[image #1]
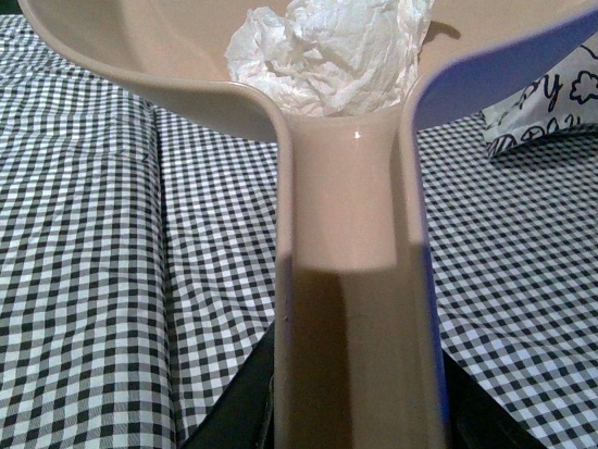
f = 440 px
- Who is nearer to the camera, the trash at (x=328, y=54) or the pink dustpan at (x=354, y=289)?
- The pink dustpan
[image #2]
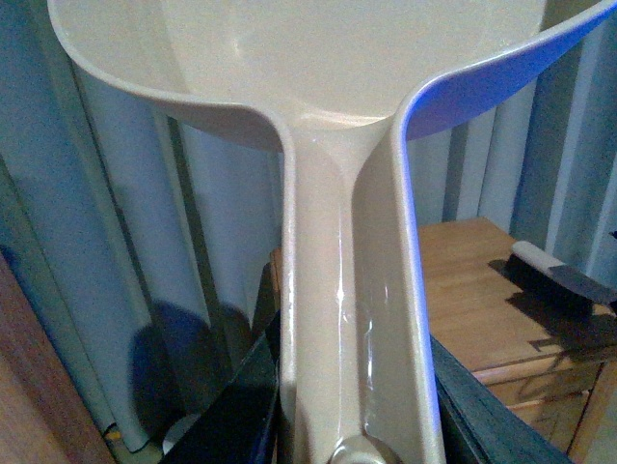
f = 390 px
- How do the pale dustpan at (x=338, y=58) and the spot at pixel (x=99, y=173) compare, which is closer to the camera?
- The pale dustpan at (x=338, y=58)
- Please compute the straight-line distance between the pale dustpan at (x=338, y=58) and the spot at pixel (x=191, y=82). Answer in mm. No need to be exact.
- 73 mm
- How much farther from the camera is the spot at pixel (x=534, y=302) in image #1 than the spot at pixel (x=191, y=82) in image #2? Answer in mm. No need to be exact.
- 381 mm
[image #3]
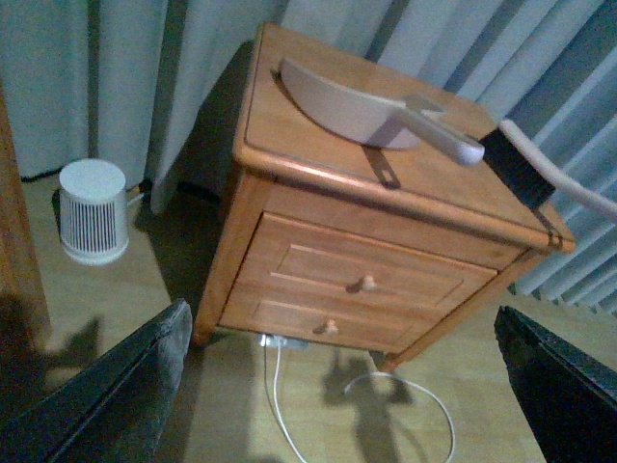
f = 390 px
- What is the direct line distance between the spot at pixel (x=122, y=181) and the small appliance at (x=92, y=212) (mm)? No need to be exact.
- 81 mm
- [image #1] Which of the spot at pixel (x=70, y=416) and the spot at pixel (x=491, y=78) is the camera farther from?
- The spot at pixel (x=70, y=416)
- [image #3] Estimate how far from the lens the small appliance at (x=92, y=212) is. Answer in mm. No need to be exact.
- 703 mm
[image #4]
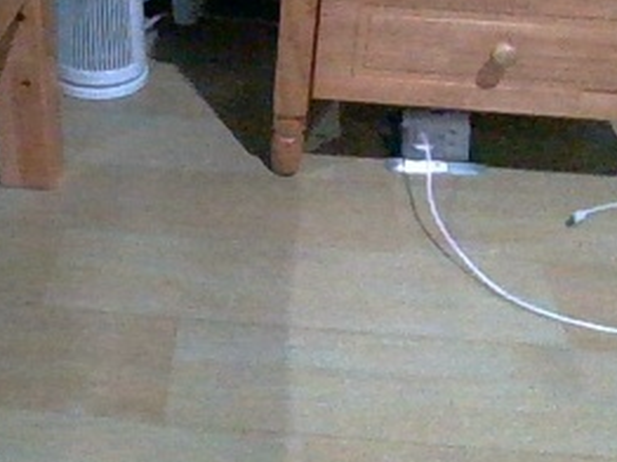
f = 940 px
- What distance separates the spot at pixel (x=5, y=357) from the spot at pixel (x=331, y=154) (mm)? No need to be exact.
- 467 mm
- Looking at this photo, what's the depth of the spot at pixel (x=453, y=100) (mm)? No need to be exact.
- 1005 mm
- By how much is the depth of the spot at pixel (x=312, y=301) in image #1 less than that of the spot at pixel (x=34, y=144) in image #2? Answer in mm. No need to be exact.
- 541 mm
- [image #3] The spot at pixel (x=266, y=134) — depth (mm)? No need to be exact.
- 426 mm
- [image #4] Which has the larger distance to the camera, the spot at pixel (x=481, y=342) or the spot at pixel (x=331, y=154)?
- The spot at pixel (x=331, y=154)
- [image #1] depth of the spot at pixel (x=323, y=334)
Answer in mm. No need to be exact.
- 86 mm
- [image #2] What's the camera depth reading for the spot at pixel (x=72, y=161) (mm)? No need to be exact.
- 683 mm
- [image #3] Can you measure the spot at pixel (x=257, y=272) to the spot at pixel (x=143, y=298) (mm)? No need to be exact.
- 350 mm
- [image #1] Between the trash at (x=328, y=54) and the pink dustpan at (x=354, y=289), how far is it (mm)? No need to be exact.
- 85 mm
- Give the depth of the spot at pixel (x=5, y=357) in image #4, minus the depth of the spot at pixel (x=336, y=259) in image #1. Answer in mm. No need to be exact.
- 705 mm
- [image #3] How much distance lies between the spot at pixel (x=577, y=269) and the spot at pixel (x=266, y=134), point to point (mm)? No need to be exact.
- 1111 mm
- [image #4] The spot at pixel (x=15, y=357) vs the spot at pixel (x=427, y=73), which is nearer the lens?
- The spot at pixel (x=15, y=357)
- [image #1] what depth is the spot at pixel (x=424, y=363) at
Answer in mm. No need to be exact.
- 71 mm
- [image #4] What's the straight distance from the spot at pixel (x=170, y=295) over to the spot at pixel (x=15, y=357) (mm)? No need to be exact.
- 157 mm
